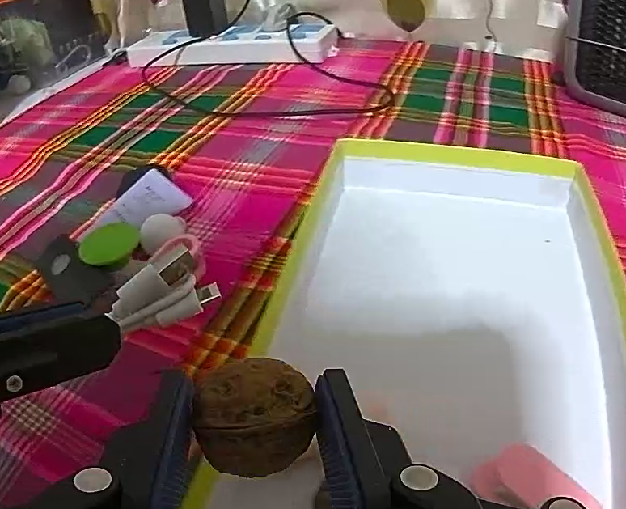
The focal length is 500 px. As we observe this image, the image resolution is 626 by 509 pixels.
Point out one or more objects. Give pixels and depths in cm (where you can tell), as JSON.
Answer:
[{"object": "brown walnut", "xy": [255, 423], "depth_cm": 10.4}, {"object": "cable", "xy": [165, 294]}, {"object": "pink eraser", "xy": [537, 472], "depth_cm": 13.9}]

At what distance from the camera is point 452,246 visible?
26.3 centimetres

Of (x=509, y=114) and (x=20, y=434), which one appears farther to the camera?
(x=509, y=114)

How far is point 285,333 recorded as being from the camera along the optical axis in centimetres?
21.3

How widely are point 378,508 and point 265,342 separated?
4.67 inches

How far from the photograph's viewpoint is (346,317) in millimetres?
231

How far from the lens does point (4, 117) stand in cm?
50.7

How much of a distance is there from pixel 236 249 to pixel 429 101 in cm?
24.2

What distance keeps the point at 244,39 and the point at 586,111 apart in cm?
37.0

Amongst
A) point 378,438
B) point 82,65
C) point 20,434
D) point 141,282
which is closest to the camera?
point 378,438

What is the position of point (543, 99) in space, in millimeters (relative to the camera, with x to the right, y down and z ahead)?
(220, -143, 418)

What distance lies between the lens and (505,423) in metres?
0.181

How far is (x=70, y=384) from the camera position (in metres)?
0.208

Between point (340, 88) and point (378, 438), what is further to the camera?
point (340, 88)

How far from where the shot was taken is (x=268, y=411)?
107 mm

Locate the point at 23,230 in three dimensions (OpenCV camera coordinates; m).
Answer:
(-0.203, -0.018, 0.309)

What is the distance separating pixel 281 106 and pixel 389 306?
0.817 ft

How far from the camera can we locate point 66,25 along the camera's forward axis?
0.559 meters
